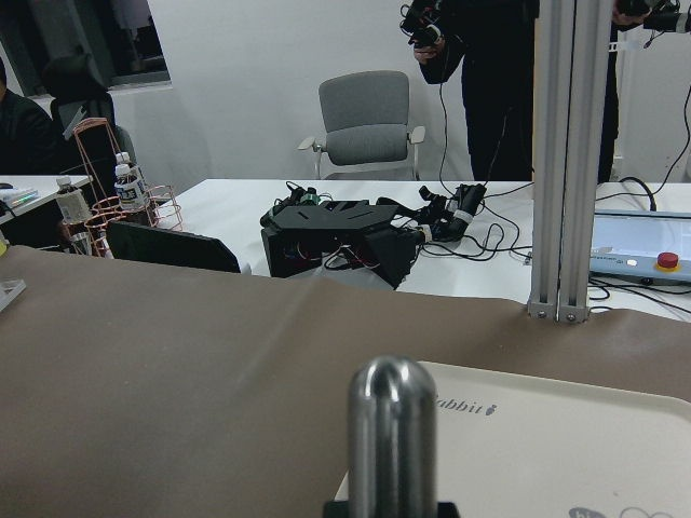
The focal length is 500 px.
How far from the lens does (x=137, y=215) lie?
1.235 metres

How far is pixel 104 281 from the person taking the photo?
0.920 metres

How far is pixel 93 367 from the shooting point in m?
0.691

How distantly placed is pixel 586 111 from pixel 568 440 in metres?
0.317

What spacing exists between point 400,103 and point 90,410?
7.015ft

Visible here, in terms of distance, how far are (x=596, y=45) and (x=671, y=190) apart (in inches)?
32.54

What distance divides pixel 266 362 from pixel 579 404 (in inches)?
14.37

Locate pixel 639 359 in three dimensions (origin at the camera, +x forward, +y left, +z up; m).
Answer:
(0.540, -0.317, -0.111)

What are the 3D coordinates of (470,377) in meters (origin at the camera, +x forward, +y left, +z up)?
(0.552, -0.136, -0.133)

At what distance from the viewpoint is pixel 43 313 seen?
2.783ft

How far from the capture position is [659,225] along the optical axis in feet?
3.059

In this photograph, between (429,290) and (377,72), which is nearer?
(429,290)

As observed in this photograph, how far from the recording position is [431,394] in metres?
0.109

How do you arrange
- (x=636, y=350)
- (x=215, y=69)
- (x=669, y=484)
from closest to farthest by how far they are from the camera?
(x=669, y=484) → (x=636, y=350) → (x=215, y=69)

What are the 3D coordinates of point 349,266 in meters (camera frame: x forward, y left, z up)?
(1.032, -0.005, -0.018)

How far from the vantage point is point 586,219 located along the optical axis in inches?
21.39

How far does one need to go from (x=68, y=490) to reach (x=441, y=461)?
1.242ft

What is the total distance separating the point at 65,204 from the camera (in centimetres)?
118.5

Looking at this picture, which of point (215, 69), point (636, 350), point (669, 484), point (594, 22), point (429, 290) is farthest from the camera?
point (215, 69)

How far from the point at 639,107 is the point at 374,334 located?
2.132m

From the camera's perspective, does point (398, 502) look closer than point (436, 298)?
Yes

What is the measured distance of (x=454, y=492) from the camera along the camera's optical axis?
439 mm
